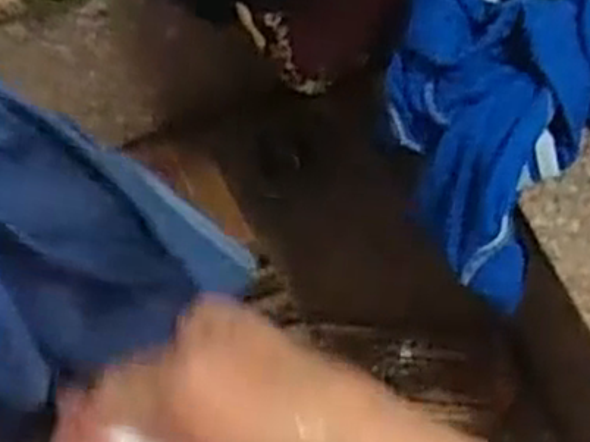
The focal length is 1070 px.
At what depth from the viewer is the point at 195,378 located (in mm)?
291

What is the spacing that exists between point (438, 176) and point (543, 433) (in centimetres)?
19.7

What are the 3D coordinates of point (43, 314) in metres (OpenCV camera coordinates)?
(-0.061, 0.023, 0.272)

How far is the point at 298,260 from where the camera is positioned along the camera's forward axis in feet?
2.20

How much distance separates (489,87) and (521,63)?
0.02 meters

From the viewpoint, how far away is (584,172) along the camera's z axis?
0.47m

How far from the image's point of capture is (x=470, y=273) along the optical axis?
1.477 feet

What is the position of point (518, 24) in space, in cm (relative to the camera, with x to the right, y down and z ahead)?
(9.1, -8.0, 43.5)

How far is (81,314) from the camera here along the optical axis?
28.4cm

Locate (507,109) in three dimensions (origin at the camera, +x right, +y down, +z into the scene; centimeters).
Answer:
(8.7, -4.6, 43.7)

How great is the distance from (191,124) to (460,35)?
0.850ft

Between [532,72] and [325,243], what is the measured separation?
25.2cm

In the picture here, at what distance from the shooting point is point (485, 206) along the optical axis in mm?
443

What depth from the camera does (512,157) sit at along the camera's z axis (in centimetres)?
43.8

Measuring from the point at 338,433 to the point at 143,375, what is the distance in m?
0.06

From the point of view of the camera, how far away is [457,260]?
453 mm

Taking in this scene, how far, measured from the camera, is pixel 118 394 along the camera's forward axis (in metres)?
0.31
